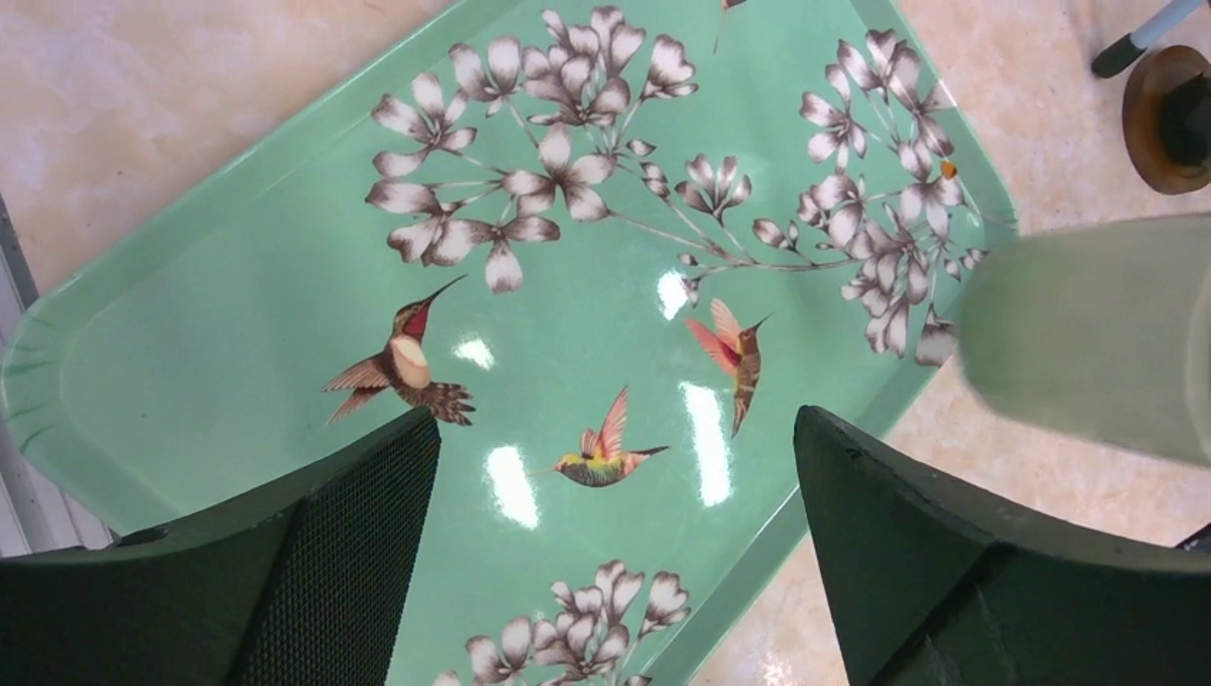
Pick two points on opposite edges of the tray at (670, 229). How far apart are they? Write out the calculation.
True span ~ 30.9 cm
Edges: (351, 80), (736, 616)
Apparent span = sqrt((736 - 351)**2 + (616 - 80)**2) = 660 px
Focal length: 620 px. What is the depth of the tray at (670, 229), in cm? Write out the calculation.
Depth = focal length * true span / apparent span = 620 * 30.9 / 660 = 29.0 cm
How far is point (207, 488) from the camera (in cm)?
24.3
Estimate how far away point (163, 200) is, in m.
0.241
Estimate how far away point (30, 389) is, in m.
0.217
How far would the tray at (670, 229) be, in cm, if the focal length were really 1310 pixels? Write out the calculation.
Depth = focal length * true span / apparent span = 1310 * 30.9 / 660 = 61.3 cm
